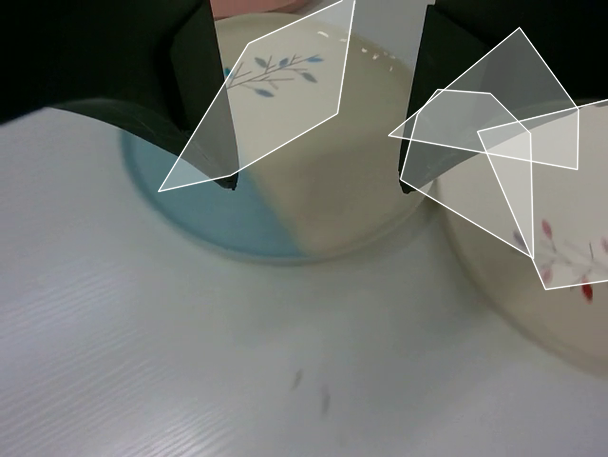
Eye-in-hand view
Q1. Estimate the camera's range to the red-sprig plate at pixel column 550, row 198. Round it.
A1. about 24 centimetres

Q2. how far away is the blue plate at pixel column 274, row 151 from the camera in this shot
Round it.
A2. about 24 centimetres

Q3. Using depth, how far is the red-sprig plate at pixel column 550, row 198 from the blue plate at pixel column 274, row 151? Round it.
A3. about 18 centimetres

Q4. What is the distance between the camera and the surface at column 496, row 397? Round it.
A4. about 18 centimetres

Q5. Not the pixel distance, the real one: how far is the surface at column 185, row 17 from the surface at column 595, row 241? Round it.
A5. about 25 centimetres

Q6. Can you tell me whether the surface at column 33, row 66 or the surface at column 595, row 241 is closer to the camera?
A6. the surface at column 33, row 66

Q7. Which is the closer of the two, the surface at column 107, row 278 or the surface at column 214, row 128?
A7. the surface at column 214, row 128

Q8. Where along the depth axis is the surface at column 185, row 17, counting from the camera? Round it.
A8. about 8 centimetres

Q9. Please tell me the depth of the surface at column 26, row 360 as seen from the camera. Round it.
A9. about 18 centimetres

